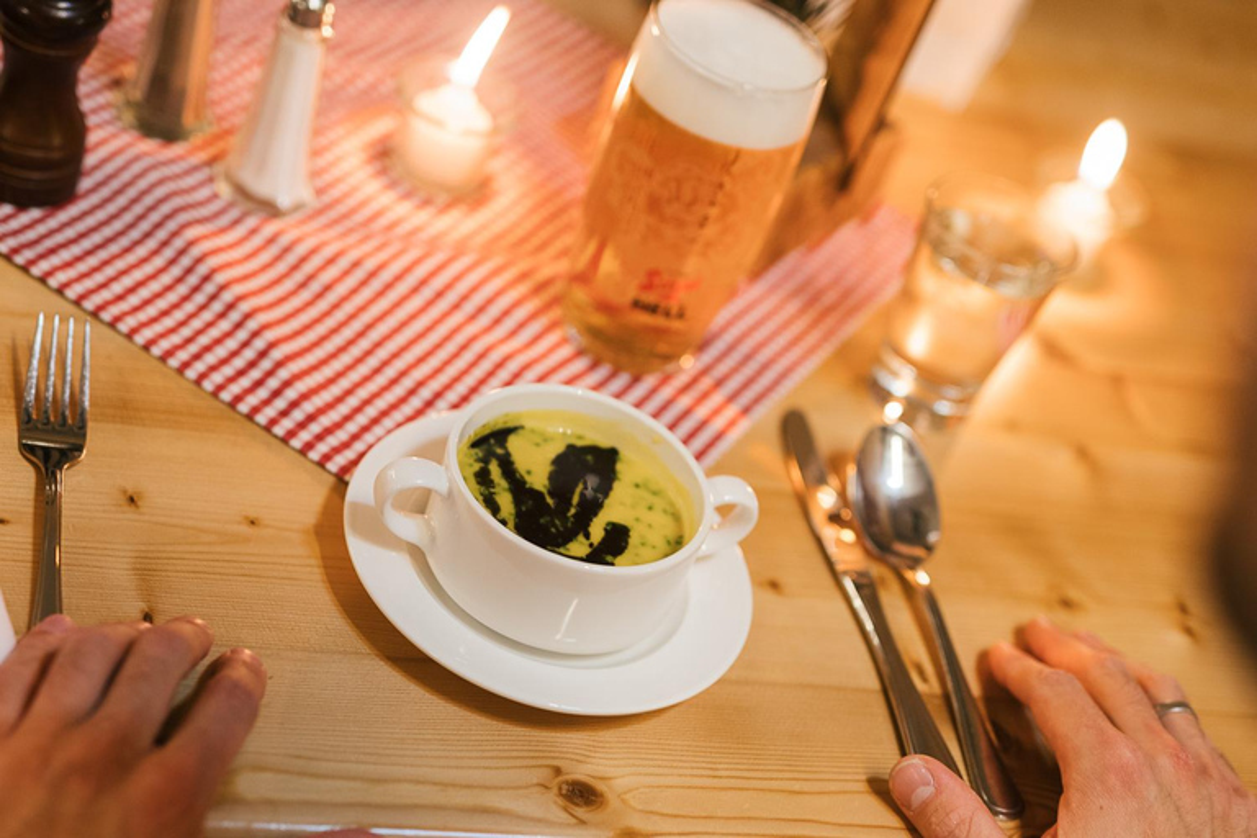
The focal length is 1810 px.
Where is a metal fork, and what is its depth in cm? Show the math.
Position in the image: (54, 447)
Endpoints: (35, 624), (58, 316)
Size in pixels = sqrt((58 - 35)**2 + (624 - 316)**2) = 309 px
Actual size ~ 11.8 cm
Distance = focal length * actual size / size in pixels = 1810 * 11.8 / 309 = 69.1 cm
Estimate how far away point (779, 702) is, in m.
0.721
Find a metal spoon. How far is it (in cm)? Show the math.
Position in the image: (907, 549)
Endpoints: (874, 428), (1002, 817)
Size in pixels = sqrt((1002 - 874)**2 + (817 - 428)**2) = 410 px
Actual size ~ 18.2 cm
Distance = focal length * actual size / size in pixels = 1810 * 18.2 / 410 = 80.3 cm
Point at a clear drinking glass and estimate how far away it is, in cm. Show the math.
Position in the image: (968, 290)
Endpoints: (912, 405), (1020, 189)
Size in pixels = sqrt((1020 - 912)**2 + (405 - 189)**2) = 241 px
Actual size ~ 12.0 cm
Distance = focal length * actual size / size in pixels = 1810 * 12.0 / 241 = 90.1 cm
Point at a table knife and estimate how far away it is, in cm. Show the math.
Position in the image: (860, 588)
Endpoints: (788, 414), (958, 774)
Size in pixels = sqrt((958 - 788)**2 + (774 - 414)**2) = 398 px
Actual size ~ 17.2 cm
Distance = focal length * actual size / size in pixels = 1810 * 17.2 / 398 = 78.2 cm
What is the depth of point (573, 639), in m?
0.661
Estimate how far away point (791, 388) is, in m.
0.886
